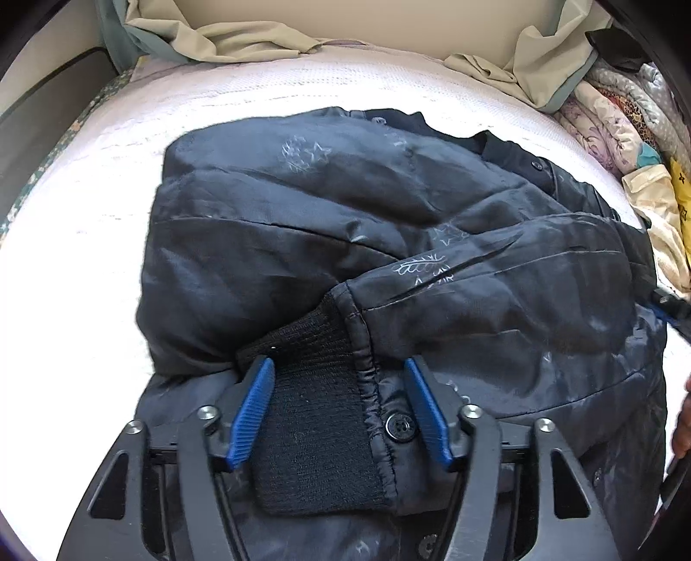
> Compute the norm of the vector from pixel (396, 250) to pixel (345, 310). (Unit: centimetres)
4.2
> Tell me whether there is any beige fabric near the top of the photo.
Yes, there is beige fabric near the top.
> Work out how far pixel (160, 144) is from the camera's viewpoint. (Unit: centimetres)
25.1
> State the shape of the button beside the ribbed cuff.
Round
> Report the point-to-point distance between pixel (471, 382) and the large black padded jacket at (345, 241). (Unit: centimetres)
8.3
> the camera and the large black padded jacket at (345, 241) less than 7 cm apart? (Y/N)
N
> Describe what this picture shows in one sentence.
A folded black padded jacket lies on a white bed-like surface in front of a gripper with blue-padded fingers, with beige fabric behind it and a pile of other cloth items at the right.
